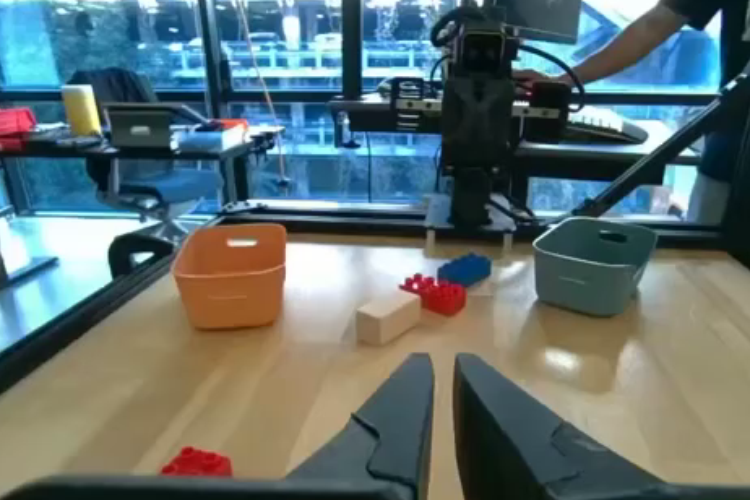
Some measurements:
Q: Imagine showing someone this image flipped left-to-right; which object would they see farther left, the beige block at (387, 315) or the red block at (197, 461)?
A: the beige block
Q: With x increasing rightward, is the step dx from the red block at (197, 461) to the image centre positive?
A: yes
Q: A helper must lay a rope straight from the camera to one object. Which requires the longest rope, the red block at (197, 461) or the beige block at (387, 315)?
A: the beige block
